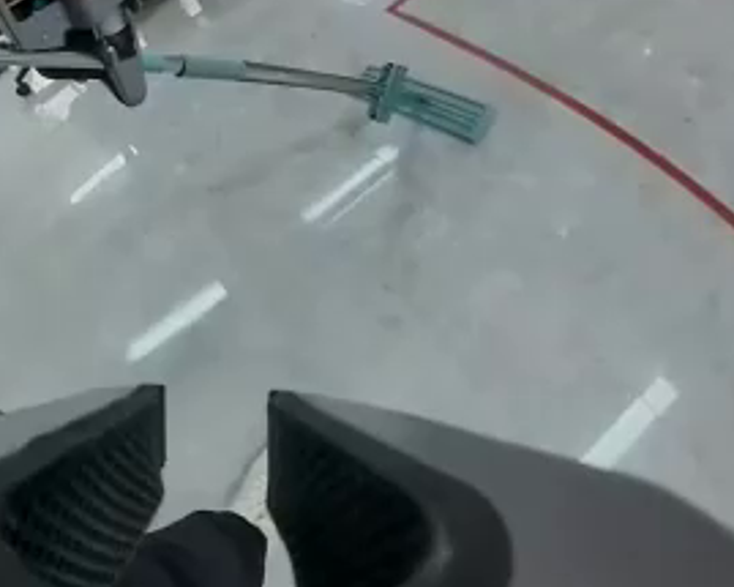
Which of the two, the point at <287, 506> or the point at <519, 116>, is further from the camera?

point at <519, 116>

Depth estimate for the point at <290, 50>, please. (in centimetres) Number only.

103

Now determine: the point at <271, 285> or the point at <309, 50>, which is farther from the camera?

point at <309, 50>

Can you see whether the point at <170, 20> or the point at <492, 271> is farther from the camera?

point at <170, 20>

